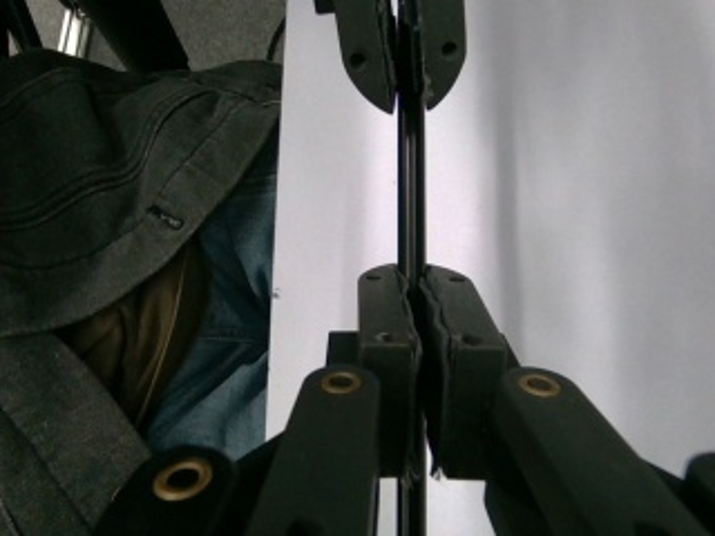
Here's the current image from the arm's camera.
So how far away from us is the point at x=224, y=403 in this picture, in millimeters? 285 mm
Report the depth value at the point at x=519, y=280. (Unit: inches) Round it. 6 in
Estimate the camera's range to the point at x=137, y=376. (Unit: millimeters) 262 mm
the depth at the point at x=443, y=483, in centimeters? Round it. 14 cm
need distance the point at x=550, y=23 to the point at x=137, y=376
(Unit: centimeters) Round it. 26 cm
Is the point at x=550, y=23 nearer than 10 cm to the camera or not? No
